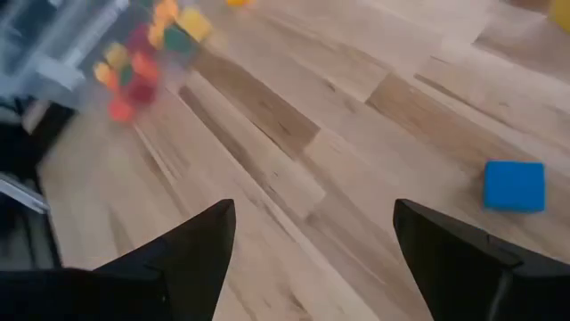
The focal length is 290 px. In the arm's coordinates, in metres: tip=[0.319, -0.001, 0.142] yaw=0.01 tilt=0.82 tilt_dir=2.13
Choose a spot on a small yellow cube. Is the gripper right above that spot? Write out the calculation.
Small yellow cube: at (116, 53)
Going straight down, the gripper lands at: (393, 234)
Offset right in the image ≈ -0.294 m
Offset up in the image ≈ 0.222 m
Image right, in the arm's axes = (cos(yaw), sin(yaw)) = (cos(0.01), sin(0.01)) = (1.000, 0.010)
Image up, in the arm's axes = (-sin(yaw), cos(yaw)) = (-0.010, 1.000)
Move = offset right · image right + offset up · image up = -0.294 · (1.000, 0.010) + 0.222 · (-0.010, 1.000) = (-0.296, 0.219) m
Target = tip + move = (0.319, -0.001) + (-0.296, 0.219) = (0.023, 0.218) m
Distance to move = √((-0.296)² + 0.219²) = 0.368 m
Lined up (within 0.02 m)? 0.368 ≥ 0.02, so no
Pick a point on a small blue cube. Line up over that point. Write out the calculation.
Small blue cube: at (515, 184)
Going straight down, the gripper lands at: (393, 234)
Offset right in the image ≈ 0.083 m
Offset up in the image ≈ 0.027 m
Image right, in the arm's axes = (cos(yaw), sin(yaw)) = (cos(0.01), sin(0.01)) = (1.000, 0.010)
Image up, in the arm's axes = (-sin(yaw), cos(yaw)) = (-0.010, 1.000)
Move = offset right · image right + offset up · image up = 0.083 · (1.000, 0.010) + 0.027 · (-0.010, 1.000) = (0.083, 0.028) m
Target = tip + move = (0.319, -0.001) + (0.083, 0.028) = (0.402, 0.027) m
Distance to move = √(0.083² + 0.028²) = 0.088 m
Already lined up (within 0.02 m)? 0.088 ≥ 0.02, so no
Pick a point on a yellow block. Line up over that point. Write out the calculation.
Yellow block: at (192, 21)
Going straight down, the gripper lands at: (393, 234)
Offset right in the image ≈ -0.226 m
Offset up in the image ≈ 0.285 m
Image right, in the arm's axes = (cos(yaw), sin(yaw)) = (cos(0.01), sin(0.01)) = (1.000, 0.010)
Image up, in the arm's axes = (-sin(yaw), cos(yaw)) = (-0.010, 1.000)
Move = offset right · image right + offset up · image up = -0.226 · (1.000, 0.010) + 0.285 · (-0.010, 1.000) = (-0.229, 0.283) m
Target = tip + move = (0.319, -0.001) + (-0.229, 0.283) = (0.090, 0.282) m
Distance to move = √((-0.229)² + 0.283²) = 0.364 m
Already lined up (within 0.02 m)? 0.364 ≥ 0.02, so no
